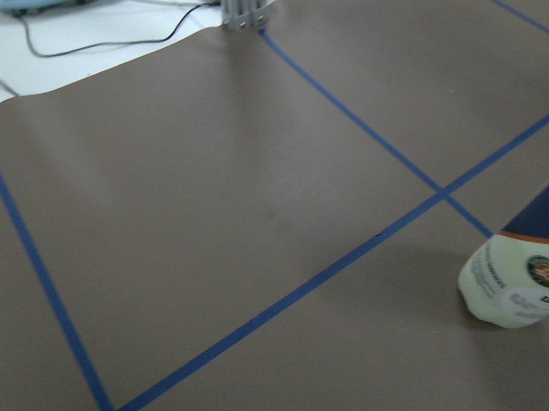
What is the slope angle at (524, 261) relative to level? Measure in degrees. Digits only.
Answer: 88
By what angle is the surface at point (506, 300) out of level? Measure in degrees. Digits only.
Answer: 88
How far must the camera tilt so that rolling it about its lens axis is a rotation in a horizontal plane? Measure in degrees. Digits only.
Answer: 32
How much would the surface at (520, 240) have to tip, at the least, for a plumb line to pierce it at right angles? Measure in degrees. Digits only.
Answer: 88
